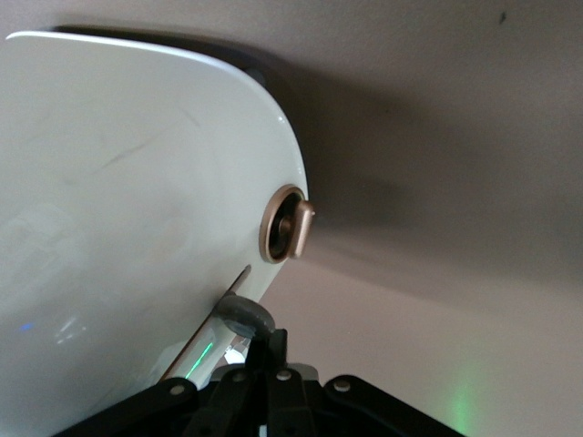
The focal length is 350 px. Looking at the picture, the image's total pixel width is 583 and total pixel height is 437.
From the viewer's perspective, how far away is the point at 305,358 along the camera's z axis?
16.53 inches

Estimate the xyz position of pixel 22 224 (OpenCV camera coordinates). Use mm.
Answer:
(-79, 2, 101)

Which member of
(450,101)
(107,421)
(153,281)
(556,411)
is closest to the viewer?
(107,421)

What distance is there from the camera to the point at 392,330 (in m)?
0.28

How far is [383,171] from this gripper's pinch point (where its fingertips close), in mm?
96

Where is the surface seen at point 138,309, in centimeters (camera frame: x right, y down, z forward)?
(-5.0, 2.9, 11.0)

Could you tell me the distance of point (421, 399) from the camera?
1.121 feet

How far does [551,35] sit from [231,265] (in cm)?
13.5

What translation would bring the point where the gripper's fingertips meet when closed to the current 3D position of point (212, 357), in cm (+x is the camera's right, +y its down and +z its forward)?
(-2.7, 0.8, 0.1)

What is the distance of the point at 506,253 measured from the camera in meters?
0.17

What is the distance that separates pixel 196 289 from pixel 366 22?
119 millimetres

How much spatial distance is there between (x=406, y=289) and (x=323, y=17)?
170 millimetres

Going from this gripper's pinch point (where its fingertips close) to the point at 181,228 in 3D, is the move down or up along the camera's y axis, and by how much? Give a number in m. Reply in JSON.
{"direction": "up", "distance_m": 0.050}

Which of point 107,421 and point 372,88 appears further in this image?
point 372,88

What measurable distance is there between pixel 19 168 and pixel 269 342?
10.4 centimetres

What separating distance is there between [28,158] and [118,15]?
0.12m

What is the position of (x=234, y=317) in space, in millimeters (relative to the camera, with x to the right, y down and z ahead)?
(-24, 39, 139)

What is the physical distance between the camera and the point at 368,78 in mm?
146

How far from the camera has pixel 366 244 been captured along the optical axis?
220 millimetres

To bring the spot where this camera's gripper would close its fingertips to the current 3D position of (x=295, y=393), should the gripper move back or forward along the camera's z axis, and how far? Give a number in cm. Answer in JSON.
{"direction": "back", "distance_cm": 5.7}

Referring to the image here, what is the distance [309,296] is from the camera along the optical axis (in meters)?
0.31

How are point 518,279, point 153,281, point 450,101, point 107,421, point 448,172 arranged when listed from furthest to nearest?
point 518,279 > point 448,172 > point 450,101 > point 153,281 > point 107,421

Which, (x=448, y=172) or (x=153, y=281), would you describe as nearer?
(x=153, y=281)

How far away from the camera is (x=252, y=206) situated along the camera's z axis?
0.15m

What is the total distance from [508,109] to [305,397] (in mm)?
122

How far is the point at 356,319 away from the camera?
0.29 metres

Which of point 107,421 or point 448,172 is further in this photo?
point 448,172
